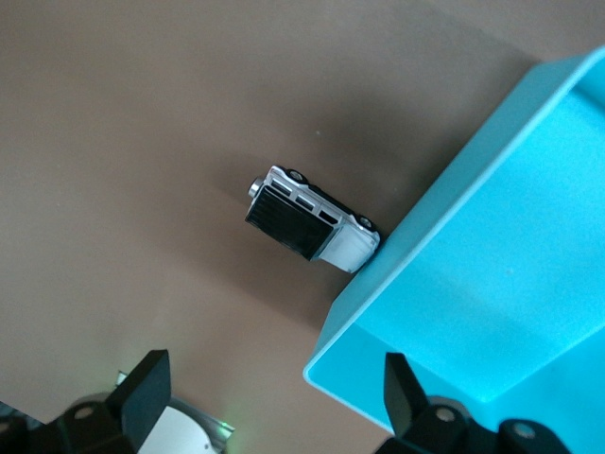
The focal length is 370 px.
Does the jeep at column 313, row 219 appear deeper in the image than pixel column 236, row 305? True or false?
false
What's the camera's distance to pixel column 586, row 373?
Approximately 34.0cm.
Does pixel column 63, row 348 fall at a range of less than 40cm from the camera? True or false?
false
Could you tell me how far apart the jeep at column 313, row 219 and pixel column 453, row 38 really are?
They're about 17.9cm apart.
